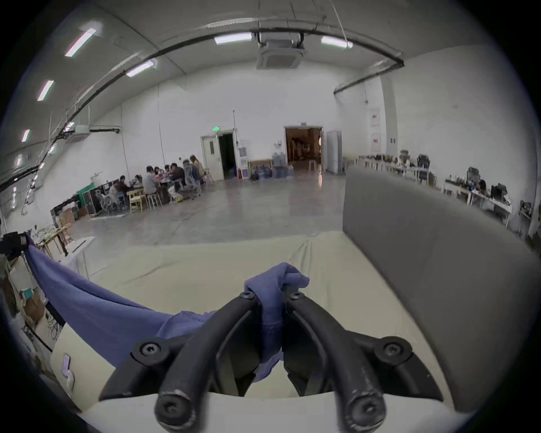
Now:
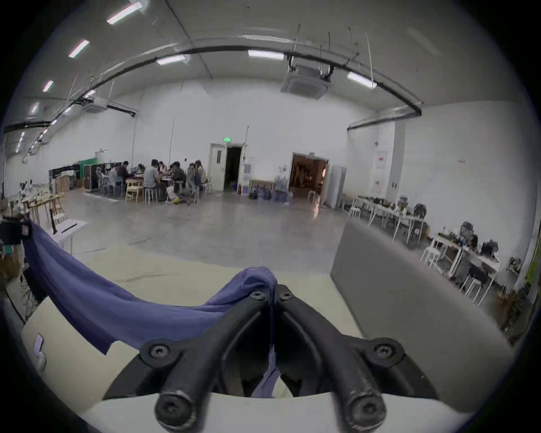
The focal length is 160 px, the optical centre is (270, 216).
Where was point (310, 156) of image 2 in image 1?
[302, 126]
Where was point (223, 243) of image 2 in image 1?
[233, 226]
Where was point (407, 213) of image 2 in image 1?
[411, 165]
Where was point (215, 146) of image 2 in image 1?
[206, 138]
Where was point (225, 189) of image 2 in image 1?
[226, 177]
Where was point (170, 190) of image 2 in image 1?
[171, 191]
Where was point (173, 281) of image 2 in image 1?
[186, 265]
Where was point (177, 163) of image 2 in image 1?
[174, 164]
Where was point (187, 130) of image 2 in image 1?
[175, 130]
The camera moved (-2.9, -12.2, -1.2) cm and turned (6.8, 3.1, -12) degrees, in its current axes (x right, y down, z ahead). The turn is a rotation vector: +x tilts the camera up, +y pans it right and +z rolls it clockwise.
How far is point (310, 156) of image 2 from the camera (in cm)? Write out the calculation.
Same point in image 1: (302, 126)
Lens distortion: too large to triangulate
Depth ≈ 640.9 cm
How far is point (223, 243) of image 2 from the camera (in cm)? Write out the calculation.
Same point in image 1: (233, 226)
Lens distortion: small
Without the rotation = (233, 226) rotated by (-6.8, -3.1, 12) degrees = (220, 236)
Disparity in y = 236 - 243 = -7 px, too small to triangulate
Depth ≈ 255.3 cm
